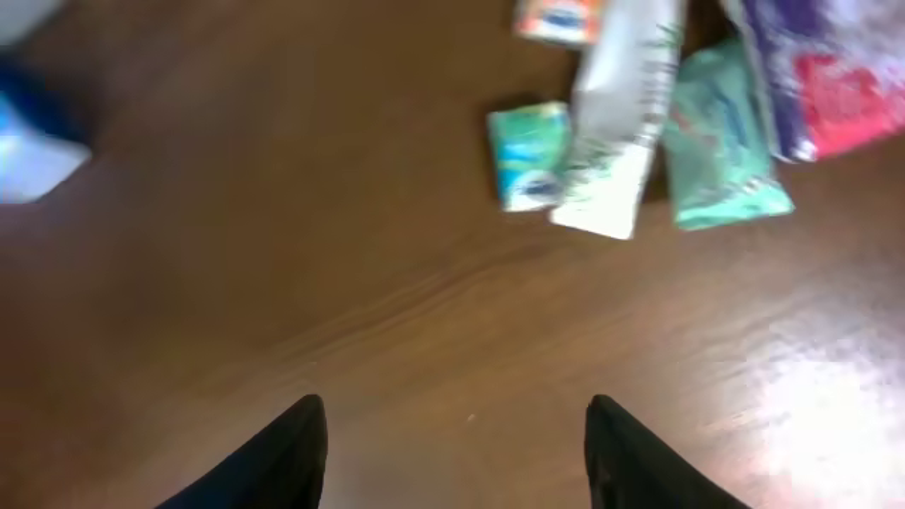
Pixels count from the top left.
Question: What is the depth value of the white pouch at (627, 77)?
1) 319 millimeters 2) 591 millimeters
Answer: 1

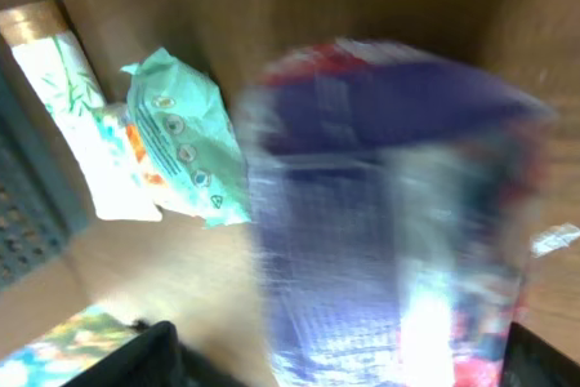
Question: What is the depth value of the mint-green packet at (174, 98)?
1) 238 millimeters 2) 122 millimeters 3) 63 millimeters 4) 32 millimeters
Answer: 1

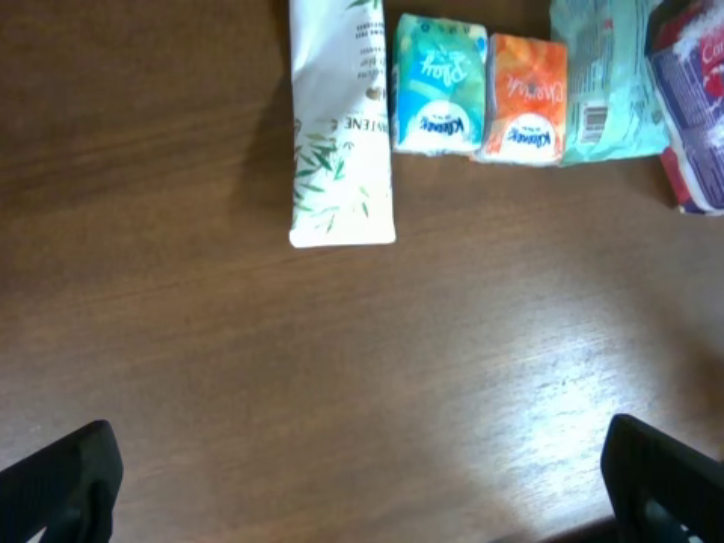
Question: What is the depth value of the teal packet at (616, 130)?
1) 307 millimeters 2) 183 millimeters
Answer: 1

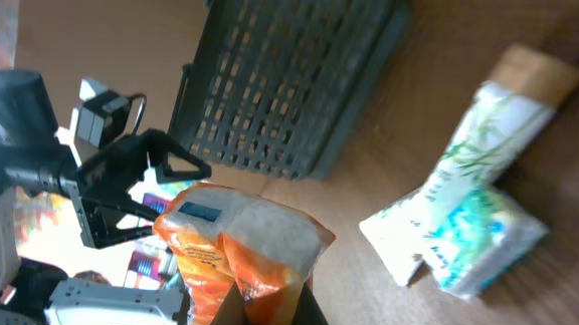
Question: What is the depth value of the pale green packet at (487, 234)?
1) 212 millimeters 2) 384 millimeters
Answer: 1

